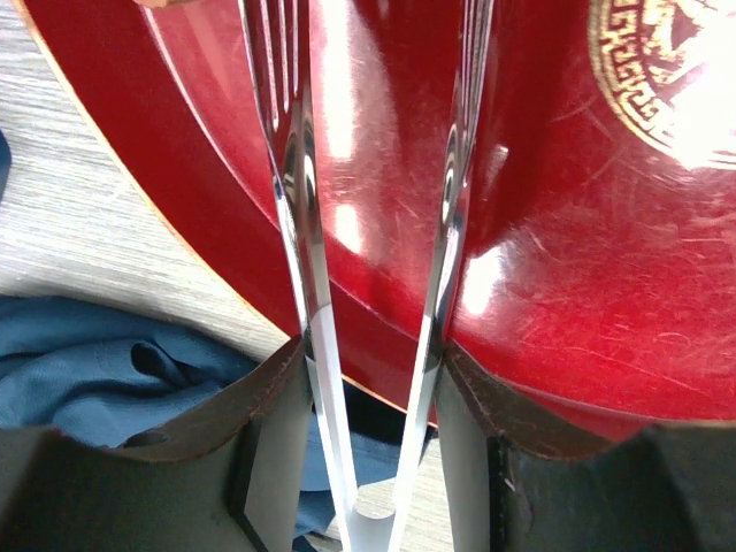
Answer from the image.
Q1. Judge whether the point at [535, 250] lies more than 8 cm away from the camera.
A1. Yes.

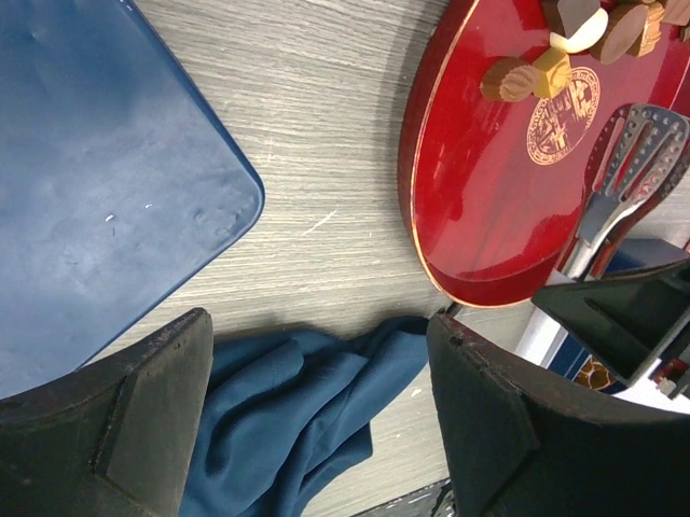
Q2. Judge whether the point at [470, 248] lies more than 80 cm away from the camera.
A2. No.

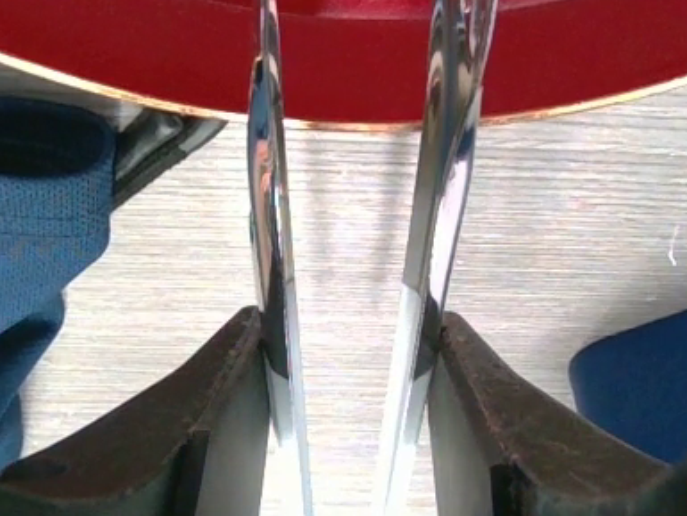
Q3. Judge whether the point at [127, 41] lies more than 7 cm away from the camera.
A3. Yes.

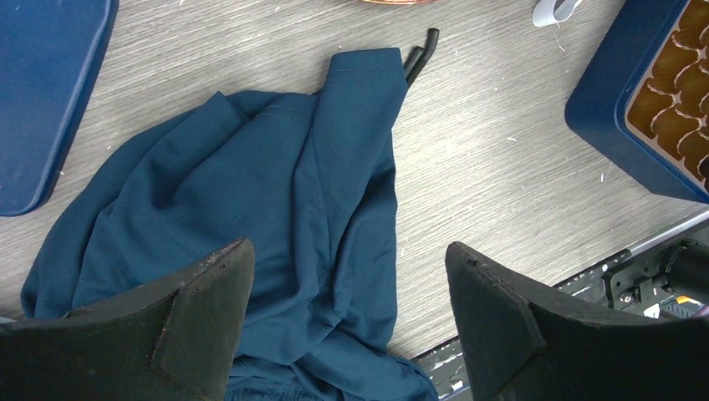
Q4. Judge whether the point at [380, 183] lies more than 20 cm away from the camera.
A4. Yes.

